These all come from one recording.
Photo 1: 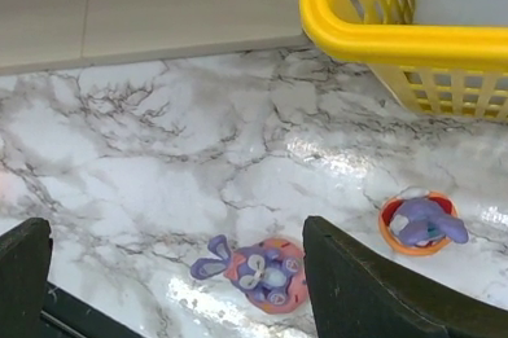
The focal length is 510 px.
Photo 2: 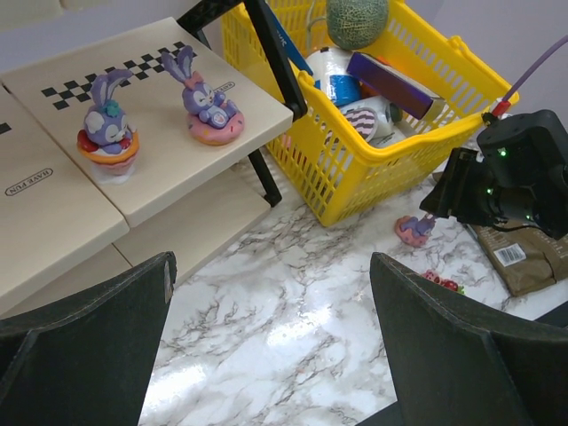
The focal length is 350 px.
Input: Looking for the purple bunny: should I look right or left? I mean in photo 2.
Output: Left
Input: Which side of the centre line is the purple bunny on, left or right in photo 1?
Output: Right
